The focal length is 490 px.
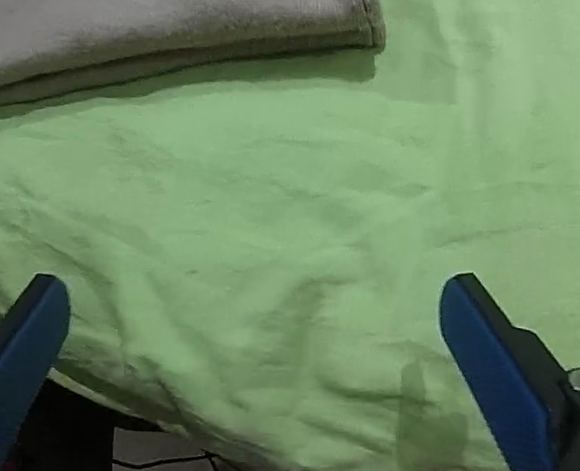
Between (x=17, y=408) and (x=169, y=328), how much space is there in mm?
101

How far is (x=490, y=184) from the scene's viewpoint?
0.551 feet

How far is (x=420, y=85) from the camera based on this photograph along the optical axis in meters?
0.193

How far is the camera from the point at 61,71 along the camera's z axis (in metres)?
0.223

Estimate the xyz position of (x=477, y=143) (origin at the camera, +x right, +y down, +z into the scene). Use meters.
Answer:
(0.073, -0.033, 0.176)

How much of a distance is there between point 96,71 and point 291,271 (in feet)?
0.463

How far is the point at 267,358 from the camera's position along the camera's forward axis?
17.6cm

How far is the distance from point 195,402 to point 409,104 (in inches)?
5.76

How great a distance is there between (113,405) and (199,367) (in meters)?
0.068

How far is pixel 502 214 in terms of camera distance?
16.2 cm

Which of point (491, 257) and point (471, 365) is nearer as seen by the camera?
point (471, 365)

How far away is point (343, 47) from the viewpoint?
0.679 feet

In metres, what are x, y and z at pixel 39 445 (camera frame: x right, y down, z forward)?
(-0.196, 0.180, 0.334)

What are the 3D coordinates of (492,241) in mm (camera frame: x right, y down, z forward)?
(71, 4, 161)

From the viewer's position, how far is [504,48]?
18.7 centimetres

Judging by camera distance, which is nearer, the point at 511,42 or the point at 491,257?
the point at 491,257

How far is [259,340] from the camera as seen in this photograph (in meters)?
0.178

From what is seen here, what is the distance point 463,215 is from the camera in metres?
0.169

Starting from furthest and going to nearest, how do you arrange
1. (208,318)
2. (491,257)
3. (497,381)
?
(208,318) > (491,257) > (497,381)

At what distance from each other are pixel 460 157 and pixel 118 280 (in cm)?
14.5

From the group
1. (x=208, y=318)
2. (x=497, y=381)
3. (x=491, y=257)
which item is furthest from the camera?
(x=208, y=318)

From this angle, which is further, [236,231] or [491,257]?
[236,231]

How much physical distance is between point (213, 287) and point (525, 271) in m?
0.114
